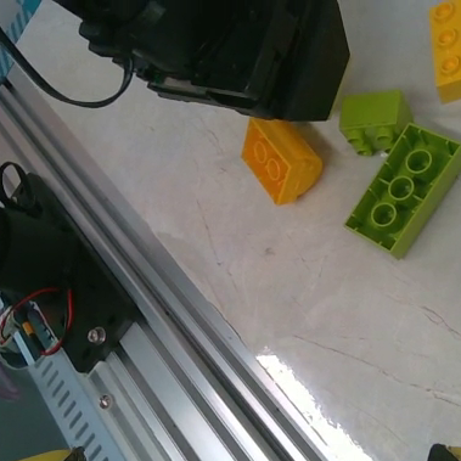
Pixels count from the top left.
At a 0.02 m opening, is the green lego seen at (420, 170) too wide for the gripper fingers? Yes
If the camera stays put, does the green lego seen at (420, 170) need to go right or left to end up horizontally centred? Left
